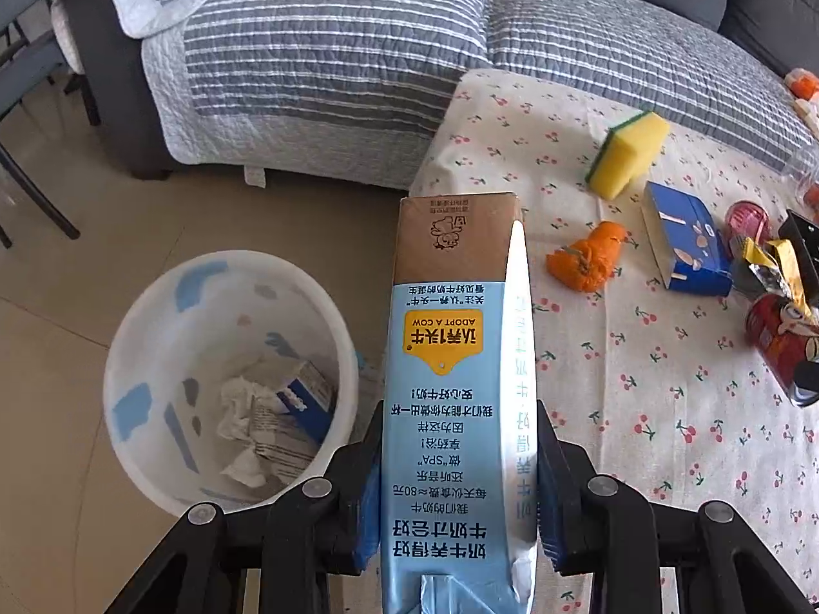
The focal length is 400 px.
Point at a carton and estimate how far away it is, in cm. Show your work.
Position in the image: (458, 447)
Endpoints: (384, 414), (535, 414)
Size in pixels = 535 − 384 = 151 px
Actual size ≈ 3.7 cm
Distance from the camera = focal length × actual size / size in pixels = 400 × 3.7 / 151 = 9.8 cm
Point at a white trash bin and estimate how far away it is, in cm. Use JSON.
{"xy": [225, 310], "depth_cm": 29.5}
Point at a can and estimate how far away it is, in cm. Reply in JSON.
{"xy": [780, 331], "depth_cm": 21.6}
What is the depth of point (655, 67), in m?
0.412
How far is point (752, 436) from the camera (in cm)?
23.0
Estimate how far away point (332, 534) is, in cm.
6.6
